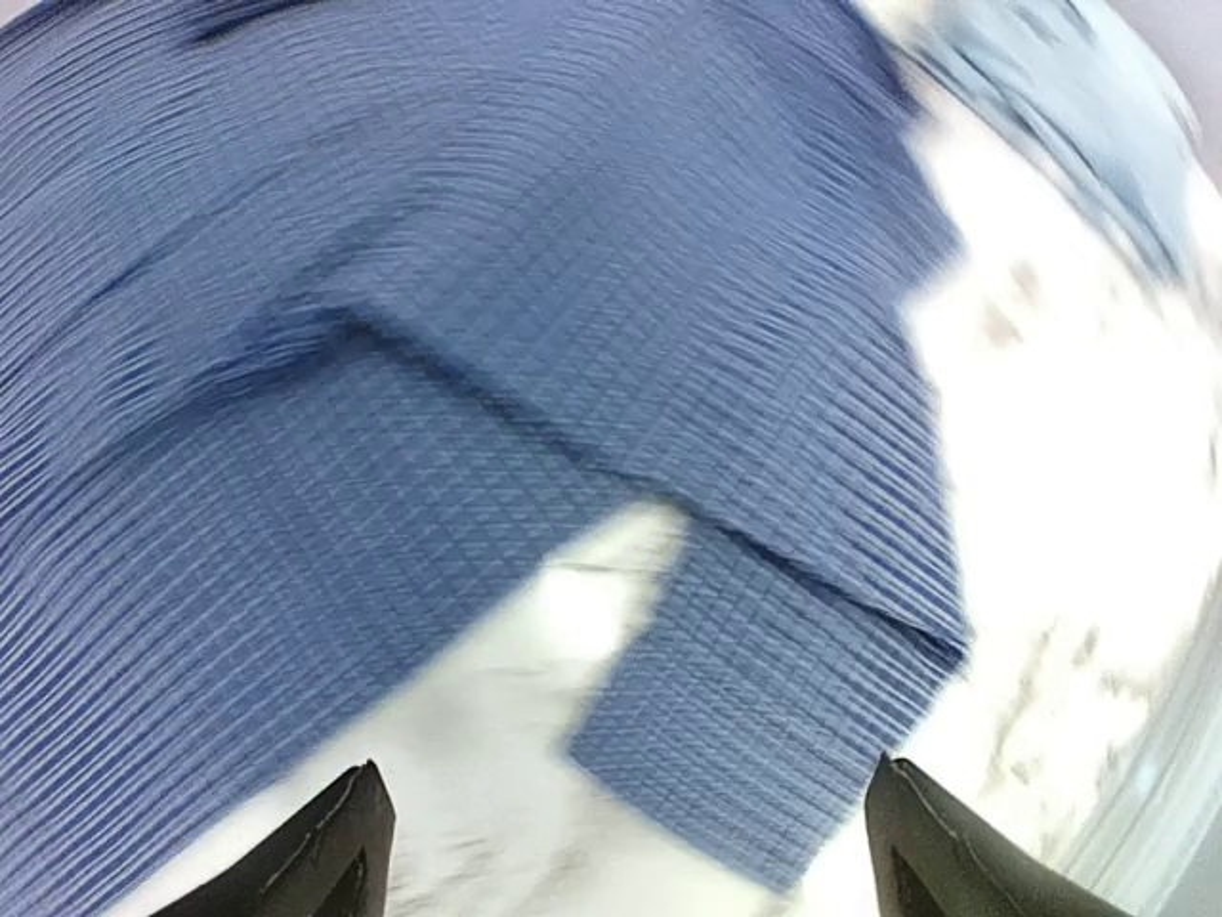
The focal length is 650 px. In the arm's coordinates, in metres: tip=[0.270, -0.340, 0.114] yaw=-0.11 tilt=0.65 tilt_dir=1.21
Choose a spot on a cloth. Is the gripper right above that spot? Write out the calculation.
Cloth: at (379, 285)
Spot straight below the gripper: (570, 705)
Gap right in the image ≈ -0.066 m
Gap up in the image ≈ 0.135 m
Image right, in the arm's axes = (cos(yaw), sin(yaw)) = (cos(-0.11), sin(-0.11)) = (0.994, -0.110)
Image up, in the arm's axes = (-sin(yaw), cos(yaw)) = (0.110, 0.994)
Move = gap right × image right + gap up × image up = -0.066 × (0.994, -0.110) + 0.135 × (0.110, 0.994) = (-0.051, 0.141) m
Goal = tip + move = (0.270, -0.340) + (-0.051, 0.141) = (0.219, -0.199) m
Length of the move = √((-0.051)² + 0.141²) = 0.150 m
Lined up (within 0.02 m)? 0.150 ≥ 0.02, so no
